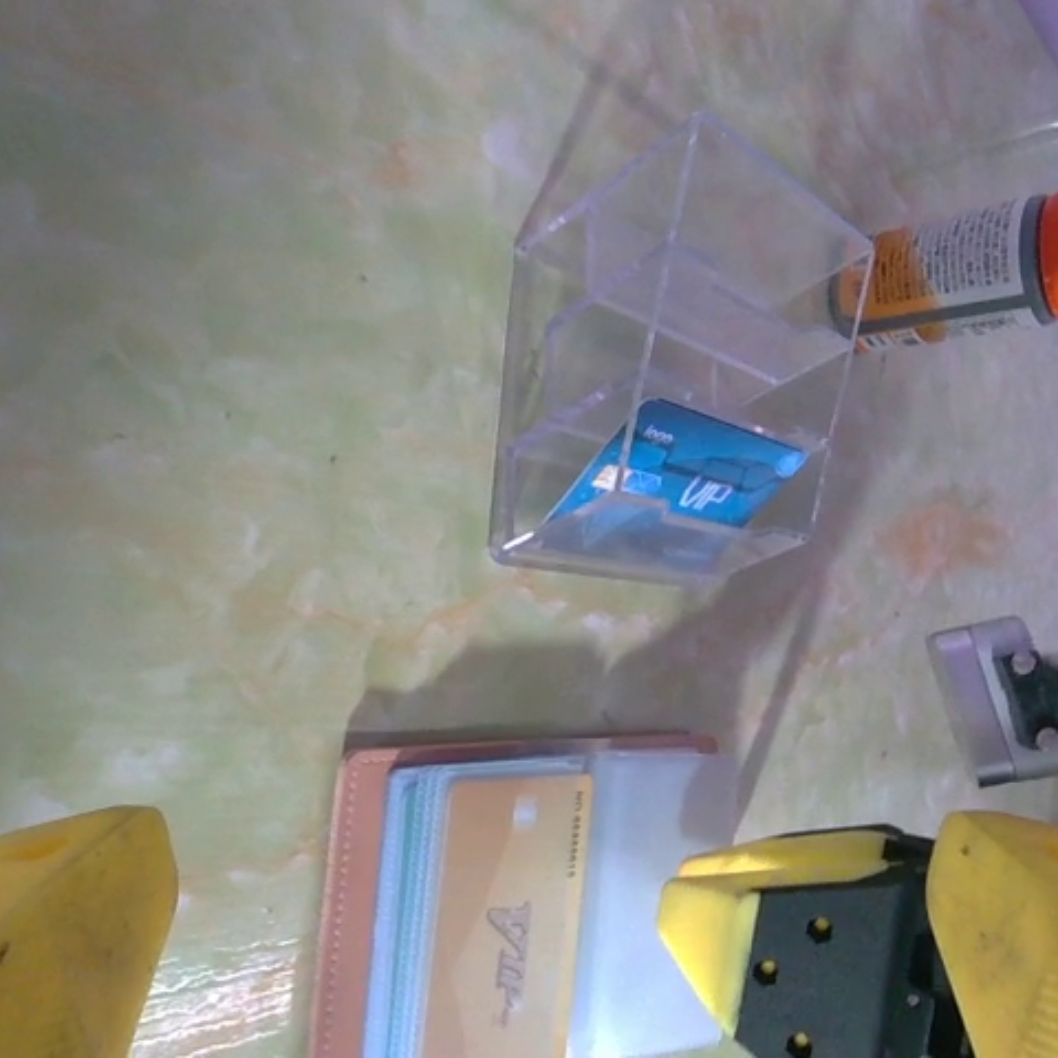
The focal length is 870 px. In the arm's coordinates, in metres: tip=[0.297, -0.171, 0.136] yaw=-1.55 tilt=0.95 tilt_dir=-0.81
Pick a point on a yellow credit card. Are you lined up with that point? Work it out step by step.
Yellow credit card: pixel (519, 832)
Spot straight below the gripper: (133, 695)
Offset right in the image ≈ 0.100 m
Offset up in the image ≈ -0.044 m
Image right, in the arm's axes = (cos(yaw), sin(yaw)) = (cos(-1.55), sin(-1.55)) = (0.021, -1.000)
Image up, in the arm's axes = (-sin(yaw), cos(yaw)) = (1.000, 0.021)
Move = offset right × image right + offset up × image up = 0.100 × (0.021, -1.000) + (-0.044) × (1.000, 0.021) = (-0.042, -0.101) m
Target = tip + move = (0.297, -0.171) + (-0.042, -0.101) = (0.255, -0.272) m
Distance to move = √((-0.042)² + (-0.101)²) = 0.109 m
Lined up (within 0.02 m)? 0.109 ≥ 0.02, so no
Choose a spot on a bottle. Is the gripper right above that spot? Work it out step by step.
Bottle: pixel (1041, 258)
Spot straight below the gripper: (133, 695)
Offset right in the image ≈ 0.296 m
Offset up in the image ≈ 0.153 m
Image right, in the arm's axes = (cos(yaw), sin(yaw)) = (cos(-1.55), sin(-1.55)) = (0.021, -1.000)
Image up, in the arm's axes = (-sin(yaw), cos(yaw)) = (1.000, 0.021)
Move = offset right × image right + offset up × image up = 0.296 × (0.021, -1.000) + 0.153 × (1.000, 0.021) = (0.159, -0.293) m
Target = tip + move = (0.297, -0.171) + (0.159, -0.293) = (0.456, -0.464) m
Distance to move = √(0.159² + (-0.293)²) = 0.333 m
Lined up (within 0.02 m)? 0.333 ≥ 0.02, so no
